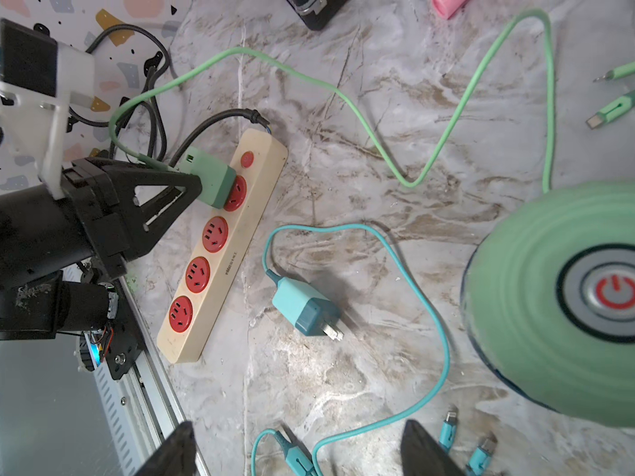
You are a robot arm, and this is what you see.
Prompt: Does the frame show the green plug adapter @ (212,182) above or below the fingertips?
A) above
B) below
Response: A

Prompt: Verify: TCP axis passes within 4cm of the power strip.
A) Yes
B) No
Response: B

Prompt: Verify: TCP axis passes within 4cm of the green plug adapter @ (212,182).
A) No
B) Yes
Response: A

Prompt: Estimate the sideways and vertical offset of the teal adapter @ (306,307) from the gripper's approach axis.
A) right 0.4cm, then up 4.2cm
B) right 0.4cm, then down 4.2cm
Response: B

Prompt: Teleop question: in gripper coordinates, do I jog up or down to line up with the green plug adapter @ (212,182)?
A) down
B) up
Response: B

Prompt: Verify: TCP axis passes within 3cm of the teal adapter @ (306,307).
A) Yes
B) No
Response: B

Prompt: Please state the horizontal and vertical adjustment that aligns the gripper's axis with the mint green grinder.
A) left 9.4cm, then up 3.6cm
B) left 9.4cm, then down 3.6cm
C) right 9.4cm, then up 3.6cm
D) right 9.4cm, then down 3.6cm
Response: C

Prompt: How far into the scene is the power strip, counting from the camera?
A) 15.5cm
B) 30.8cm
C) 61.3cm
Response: B

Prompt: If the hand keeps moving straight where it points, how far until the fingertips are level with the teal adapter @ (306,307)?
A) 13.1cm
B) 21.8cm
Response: A

